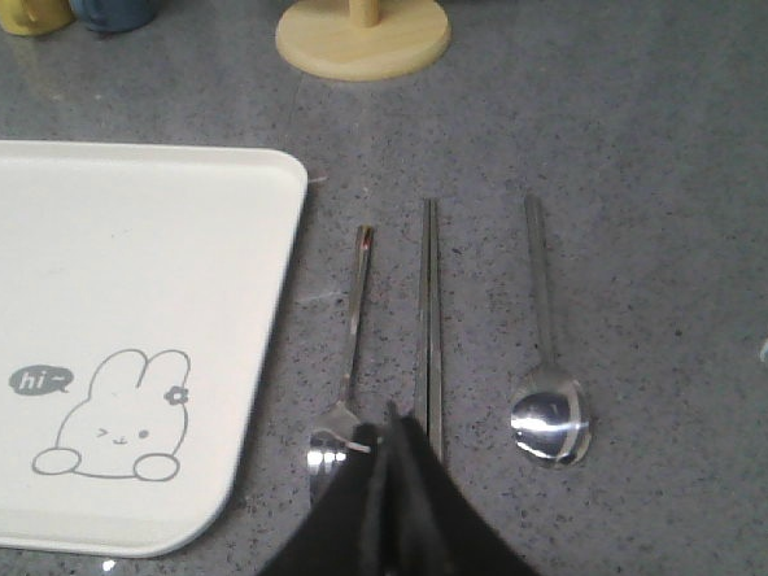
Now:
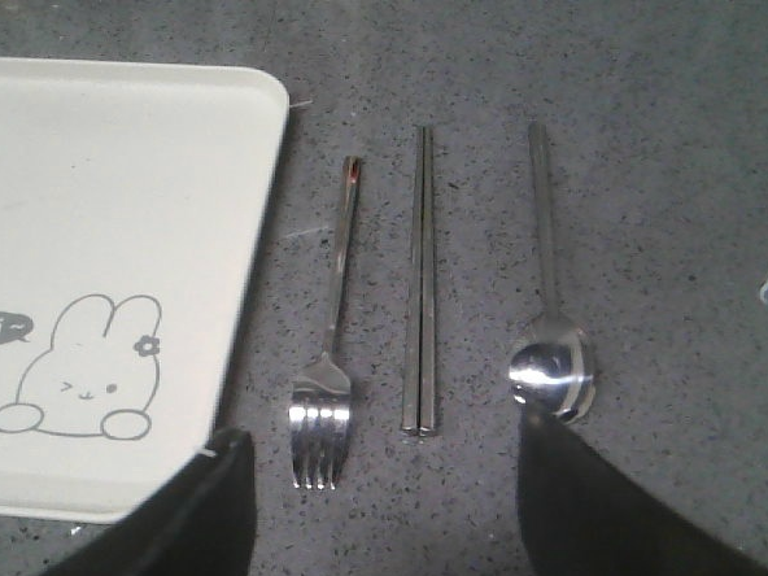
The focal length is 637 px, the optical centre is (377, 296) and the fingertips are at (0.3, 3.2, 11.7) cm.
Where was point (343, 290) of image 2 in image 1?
[356, 345]
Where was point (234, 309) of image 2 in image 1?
[256, 362]
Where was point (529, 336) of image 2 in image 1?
[529, 386]
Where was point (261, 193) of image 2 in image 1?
[282, 259]
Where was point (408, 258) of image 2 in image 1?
[416, 316]
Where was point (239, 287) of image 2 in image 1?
[261, 342]
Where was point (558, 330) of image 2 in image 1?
[555, 380]
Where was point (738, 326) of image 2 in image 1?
[724, 376]
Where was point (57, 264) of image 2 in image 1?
[96, 322]
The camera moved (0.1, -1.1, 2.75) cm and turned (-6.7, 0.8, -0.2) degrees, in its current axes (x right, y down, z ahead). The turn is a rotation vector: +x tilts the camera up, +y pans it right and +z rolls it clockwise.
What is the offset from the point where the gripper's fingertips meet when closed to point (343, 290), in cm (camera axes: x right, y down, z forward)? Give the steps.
In image 1: (356, 345)
Lens distortion: small
Without the rotation = (356, 345) rotated by (6.7, -0.8, 0.2) degrees = (347, 270)
Shift in y = 270 - 290 = -20 px
Pixels from centre = 270 - 296 = -26 px
Depth = (focal length * move down - pixels from centre * move ahead) / shift = (637 * (-1.1) - (-26) * 2.75) / (-20) = (-700.7 - (-71.5)) / (-20) = -629.2 / (-20) = 31.5 cm
Right of the camera = (x - centre x) * depth / focal length = (343 - 377) * 31.5 / 637 = -1.7 cm
Down from the camera = (y - centre y) * depth / focal length = (290 - 296) * 31.5 / 637 = -0.3 cm
Offset = (right, down, depth) - fingertips = (-1.7, -0.3, 31.5) - (0.3, 3.2, 11.7) = (-2.0, -3.5, 19.8) cm
Is that point where the fingertips would close? no
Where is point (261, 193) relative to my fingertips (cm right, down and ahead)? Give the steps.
In image 1: (282, 259)
Lens distortion: small
Without the rotation = (282, 259) rotated by (6.7, -0.8, 0.2) degrees = (272, 183)
Shift in x = 272 - 261 = 11 px
Pixels from centre = 272 - 377 = -105 px
Depth = (focal length * move right - pixels from centre * move ahead) / shift = (637 * 0.1 - (-105) * 2.75) / 11 = (63.7 - (-288.75)) / 11 = 352.45 / 11 = 32.0 cm
Right of the camera = (x - centre x) * depth / focal length = (261 - 377) * 32.0 / 637 = -5.8 cm
Down from the camera = (y - centre y) * depth / focal length = (193 - 296) * 32.0 / 637 = -5.2 cm
Offset = (right, down, depth) - fingertips = (-5.8, -5.2, 32.0) - (0.3, 3.2, 11.7) = (-6.1, -8.4, 20.3) cm
Is that point where the fingertips would close? no
